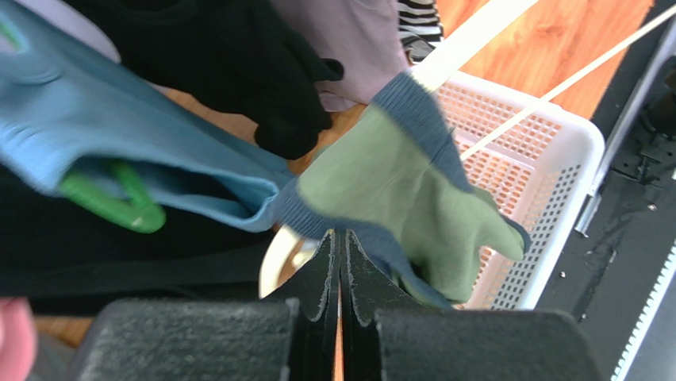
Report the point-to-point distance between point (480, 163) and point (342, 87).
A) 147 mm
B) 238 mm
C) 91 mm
B
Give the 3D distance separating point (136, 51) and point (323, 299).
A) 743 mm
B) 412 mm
B
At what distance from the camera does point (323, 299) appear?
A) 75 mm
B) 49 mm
A
